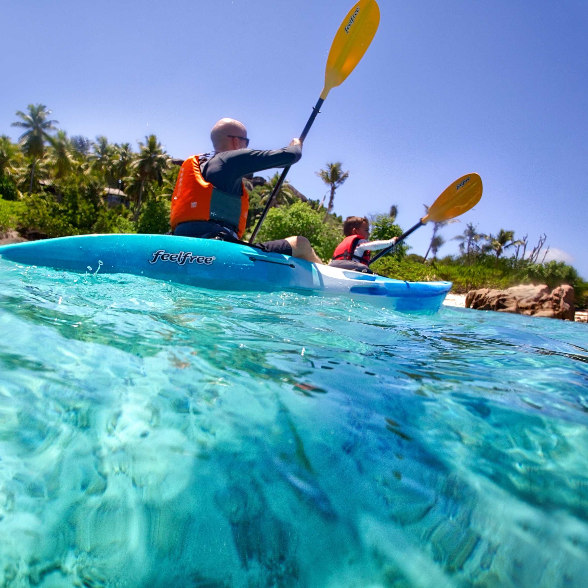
Input: What's the second yellow paddle at column 446, row 205's width?
Output: About 21 cm
Input: Which is farther away in this picture, the man at column 227, row 193 or the second yellow paddle at column 446, row 205?
Output: The second yellow paddle
